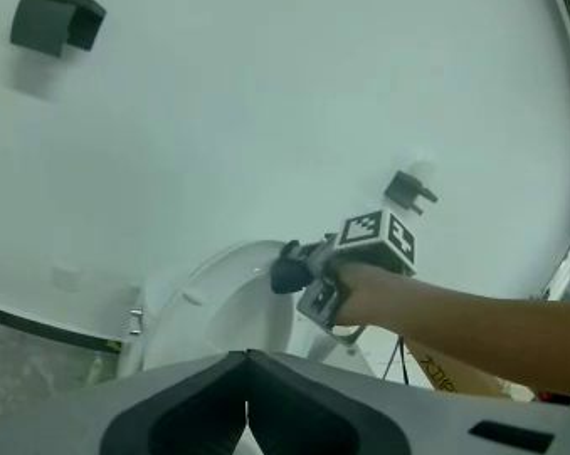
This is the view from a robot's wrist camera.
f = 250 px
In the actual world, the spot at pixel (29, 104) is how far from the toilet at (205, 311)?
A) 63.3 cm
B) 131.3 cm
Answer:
A)
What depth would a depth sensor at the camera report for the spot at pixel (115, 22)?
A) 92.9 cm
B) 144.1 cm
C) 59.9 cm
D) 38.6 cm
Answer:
D)
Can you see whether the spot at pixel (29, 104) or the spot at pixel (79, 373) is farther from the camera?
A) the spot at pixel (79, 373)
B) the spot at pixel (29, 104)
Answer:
A)
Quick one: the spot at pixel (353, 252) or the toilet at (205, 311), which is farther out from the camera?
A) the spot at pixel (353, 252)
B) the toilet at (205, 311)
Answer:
B)
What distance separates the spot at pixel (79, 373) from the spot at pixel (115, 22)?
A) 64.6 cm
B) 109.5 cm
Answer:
B)
